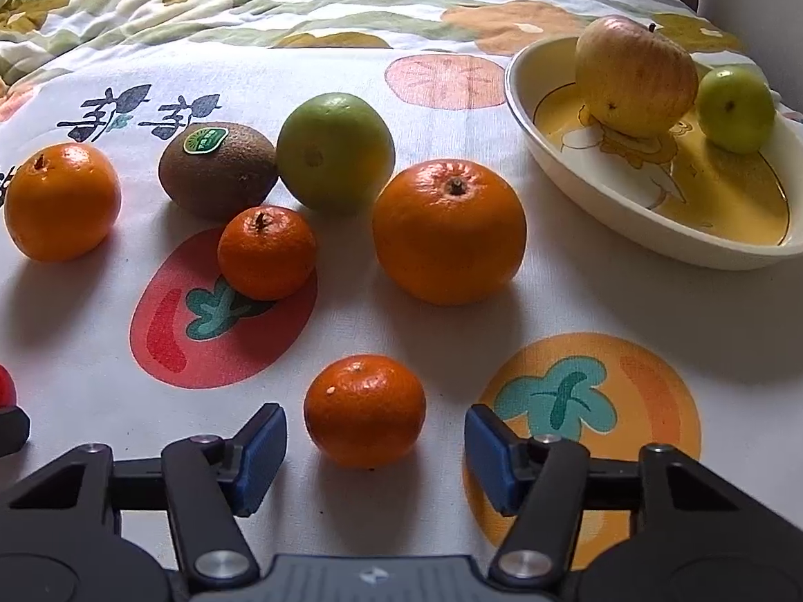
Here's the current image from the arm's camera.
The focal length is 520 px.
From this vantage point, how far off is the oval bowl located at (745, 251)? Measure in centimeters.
Around 16.7 cm.
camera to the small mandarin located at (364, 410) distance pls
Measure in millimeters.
Around 142 mm.
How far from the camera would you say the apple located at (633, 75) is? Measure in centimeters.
Around 22.1 cm.
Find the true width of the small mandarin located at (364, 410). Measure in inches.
Around 1.4 in.
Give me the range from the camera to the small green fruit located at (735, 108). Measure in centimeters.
Around 22.8 cm.
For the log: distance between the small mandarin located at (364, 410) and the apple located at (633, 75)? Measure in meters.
Around 0.212 m.
